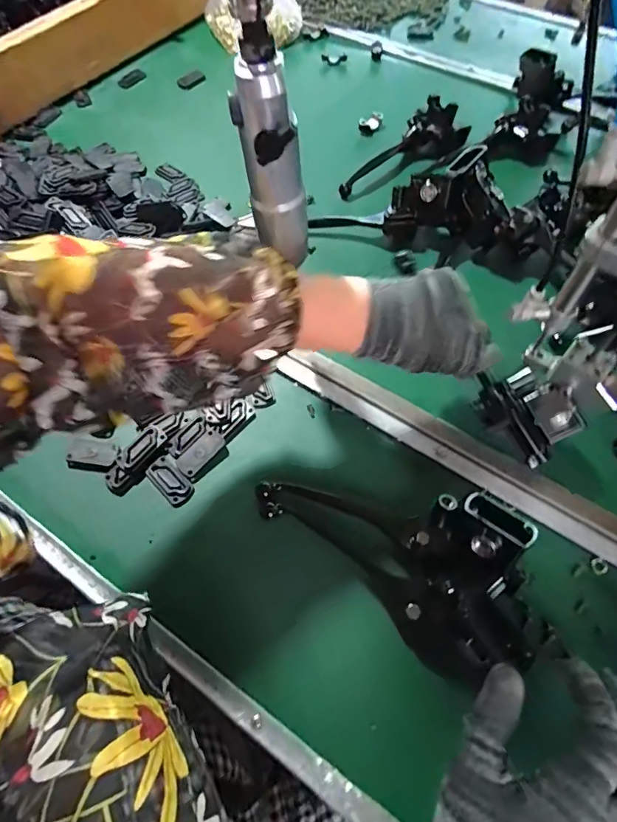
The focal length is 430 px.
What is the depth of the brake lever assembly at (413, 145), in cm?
57.7
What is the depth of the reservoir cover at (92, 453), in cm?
40.9
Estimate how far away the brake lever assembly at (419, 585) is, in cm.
34.5
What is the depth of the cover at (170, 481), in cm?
40.0
